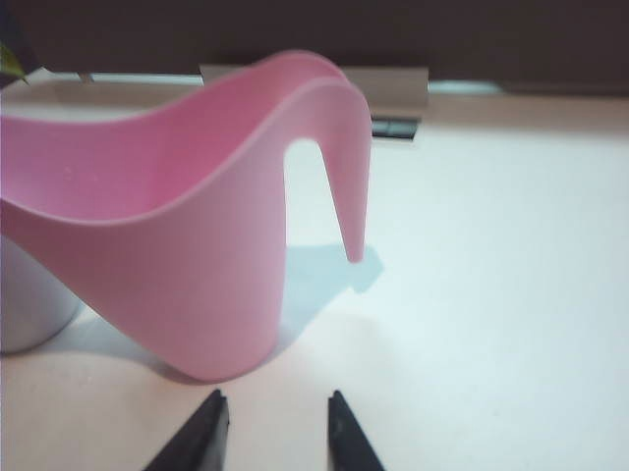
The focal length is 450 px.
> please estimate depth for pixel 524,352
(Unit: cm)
Close to 33.4cm.
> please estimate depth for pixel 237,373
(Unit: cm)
Close to 34.6cm.
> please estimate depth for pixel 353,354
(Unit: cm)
Close to 35.1cm.
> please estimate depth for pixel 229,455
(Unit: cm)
Close to 30.5cm.
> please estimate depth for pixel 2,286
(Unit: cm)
Close to 34.2cm.
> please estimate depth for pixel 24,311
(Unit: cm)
Close to 36.7cm.
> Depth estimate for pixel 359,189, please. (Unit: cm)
About 30.7cm from the camera.
